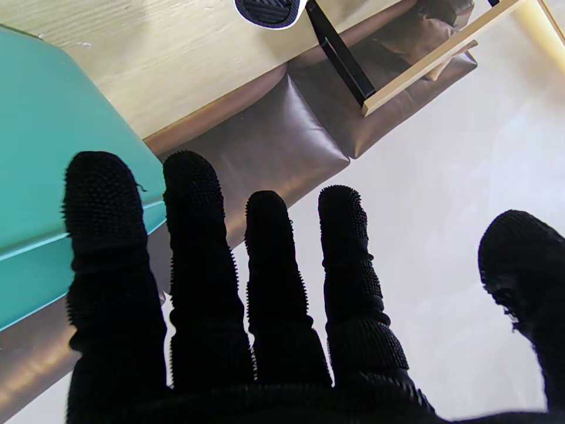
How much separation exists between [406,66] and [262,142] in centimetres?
33.9

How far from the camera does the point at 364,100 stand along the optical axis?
462 mm

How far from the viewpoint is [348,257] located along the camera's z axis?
0.119 m

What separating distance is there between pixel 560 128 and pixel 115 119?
0.899 m

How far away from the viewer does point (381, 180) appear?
1.985 feet

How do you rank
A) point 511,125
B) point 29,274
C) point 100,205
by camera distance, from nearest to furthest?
point 100,205
point 29,274
point 511,125

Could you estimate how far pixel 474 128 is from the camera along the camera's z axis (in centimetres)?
66.9

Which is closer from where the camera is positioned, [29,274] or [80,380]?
[80,380]

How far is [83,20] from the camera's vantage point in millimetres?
230

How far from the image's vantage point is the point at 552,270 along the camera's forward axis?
0.071m

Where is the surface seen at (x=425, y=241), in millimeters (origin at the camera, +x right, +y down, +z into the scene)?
(266, 55, 613)

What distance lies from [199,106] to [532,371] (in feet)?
2.601

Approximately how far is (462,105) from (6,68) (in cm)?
73.4

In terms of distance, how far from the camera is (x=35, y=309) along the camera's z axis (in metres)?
0.251

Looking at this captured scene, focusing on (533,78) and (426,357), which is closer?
(426,357)

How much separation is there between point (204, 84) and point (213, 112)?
9.0 centimetres

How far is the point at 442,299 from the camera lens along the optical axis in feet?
1.982

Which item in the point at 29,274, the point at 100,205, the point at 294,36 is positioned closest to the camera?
the point at 100,205

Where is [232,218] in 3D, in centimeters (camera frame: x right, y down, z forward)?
(-8.6, 1.0, 55.1)

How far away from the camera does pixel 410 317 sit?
0.584m

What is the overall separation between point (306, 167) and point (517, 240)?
516 mm

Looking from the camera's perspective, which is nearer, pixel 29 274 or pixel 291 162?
pixel 29 274

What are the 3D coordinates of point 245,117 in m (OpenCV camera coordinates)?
(-0.066, -0.169, 0.571)
